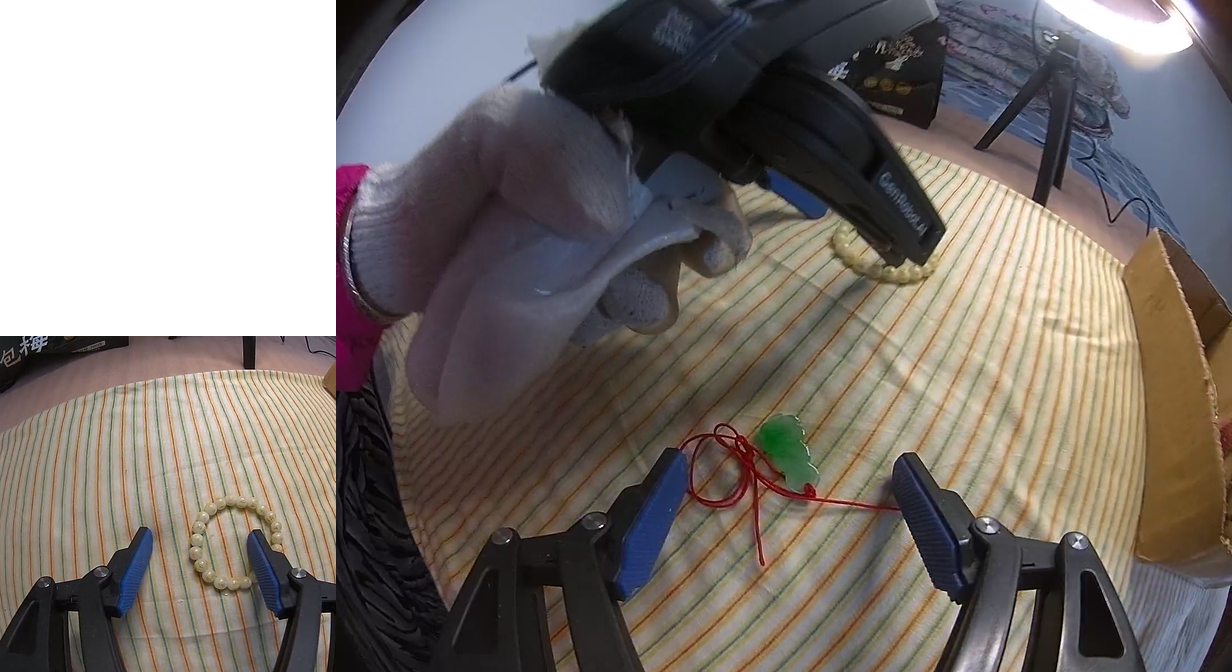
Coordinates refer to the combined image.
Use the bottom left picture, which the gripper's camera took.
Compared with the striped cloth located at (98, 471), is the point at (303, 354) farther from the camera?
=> Yes
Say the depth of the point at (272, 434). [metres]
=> 0.145 metres
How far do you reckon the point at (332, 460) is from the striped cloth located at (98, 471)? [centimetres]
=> 19.6 centimetres
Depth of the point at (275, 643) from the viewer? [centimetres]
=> 9.3 centimetres
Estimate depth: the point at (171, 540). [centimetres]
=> 12.0 centimetres
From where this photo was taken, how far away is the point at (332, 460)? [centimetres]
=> 13.6 centimetres
